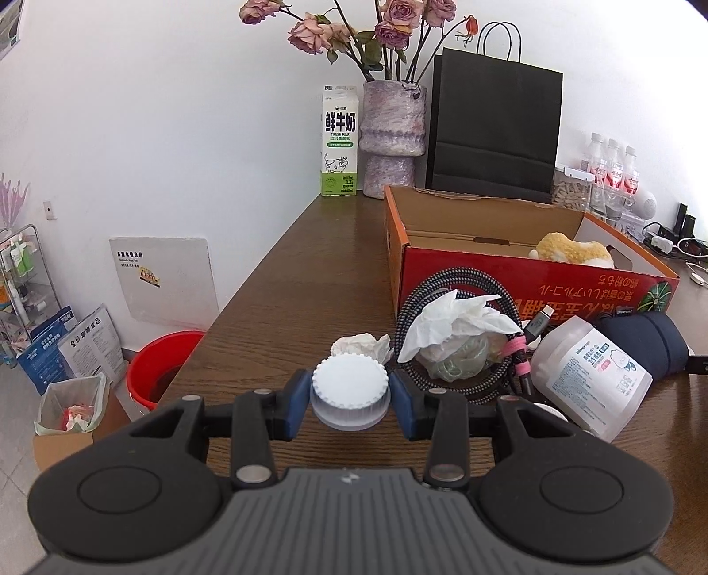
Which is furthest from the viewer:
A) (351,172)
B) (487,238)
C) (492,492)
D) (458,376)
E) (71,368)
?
(71,368)

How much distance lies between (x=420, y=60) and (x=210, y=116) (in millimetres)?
518

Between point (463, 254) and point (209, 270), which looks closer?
point (463, 254)

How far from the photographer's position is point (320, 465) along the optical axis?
6.36 inches

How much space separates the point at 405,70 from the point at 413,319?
53.6 cm

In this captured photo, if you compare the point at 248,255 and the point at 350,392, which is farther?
the point at 248,255

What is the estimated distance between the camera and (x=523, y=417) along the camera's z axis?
0.275 feet

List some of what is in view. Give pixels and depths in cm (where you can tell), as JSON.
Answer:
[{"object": "braided cable coil", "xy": [410, 312]}, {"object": "white ribbed cap", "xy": [350, 384], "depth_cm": 13.4}, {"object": "wipes pack", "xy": [591, 376], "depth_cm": 16.0}, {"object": "crumpled tissue", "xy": [361, 344], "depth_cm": 21.8}, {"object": "desk", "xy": [283, 301], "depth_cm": 30.5}]

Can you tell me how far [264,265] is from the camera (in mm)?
370

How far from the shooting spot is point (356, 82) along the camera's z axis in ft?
2.04

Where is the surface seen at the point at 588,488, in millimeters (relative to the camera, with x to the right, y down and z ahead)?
(47, 38, 44)

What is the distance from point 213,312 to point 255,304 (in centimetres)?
77.4

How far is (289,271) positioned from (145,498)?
1.055ft

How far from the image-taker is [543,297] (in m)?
0.24

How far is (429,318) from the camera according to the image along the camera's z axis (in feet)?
0.58

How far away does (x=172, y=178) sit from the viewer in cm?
78.1

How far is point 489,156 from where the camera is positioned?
56.3 cm

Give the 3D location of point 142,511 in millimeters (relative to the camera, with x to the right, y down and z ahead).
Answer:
(-37, 38, 40)
